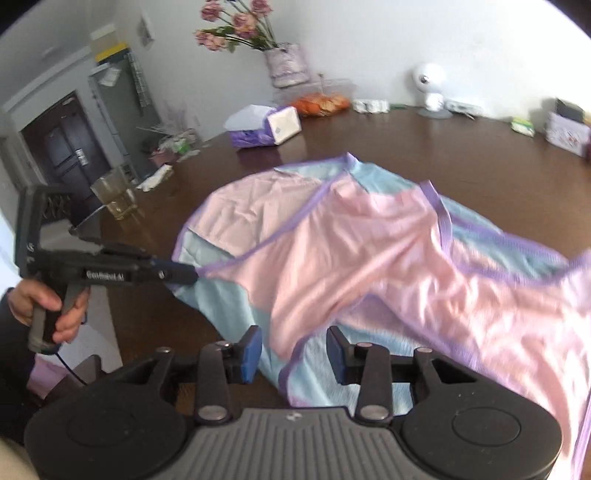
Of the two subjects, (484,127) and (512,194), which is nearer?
(512,194)

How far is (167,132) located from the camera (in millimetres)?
2255

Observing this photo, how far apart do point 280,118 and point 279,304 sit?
0.469 meters

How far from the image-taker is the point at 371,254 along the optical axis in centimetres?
23.6

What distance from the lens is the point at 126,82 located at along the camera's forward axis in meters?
2.204

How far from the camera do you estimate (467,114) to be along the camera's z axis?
47.4 cm

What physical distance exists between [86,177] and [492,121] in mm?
4573

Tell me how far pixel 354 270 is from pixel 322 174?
0.677 ft

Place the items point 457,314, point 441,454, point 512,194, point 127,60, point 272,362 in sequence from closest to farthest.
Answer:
1. point 441,454
2. point 457,314
3. point 272,362
4. point 512,194
5. point 127,60

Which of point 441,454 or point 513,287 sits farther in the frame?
point 513,287

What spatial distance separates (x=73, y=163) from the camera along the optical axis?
2871 millimetres

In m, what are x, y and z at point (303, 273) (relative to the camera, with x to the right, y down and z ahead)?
(0.007, 0.007, 0.245)

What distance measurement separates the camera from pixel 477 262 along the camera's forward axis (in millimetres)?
193

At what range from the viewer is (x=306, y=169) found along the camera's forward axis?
0.414 m

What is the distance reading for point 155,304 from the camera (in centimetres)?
27.8

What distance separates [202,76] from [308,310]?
180.9cm

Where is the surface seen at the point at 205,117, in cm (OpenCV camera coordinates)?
(-64.5, -105.8, 168.5)

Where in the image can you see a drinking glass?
(115, 199)

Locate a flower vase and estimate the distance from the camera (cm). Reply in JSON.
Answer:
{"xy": [286, 63], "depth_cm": 72.0}
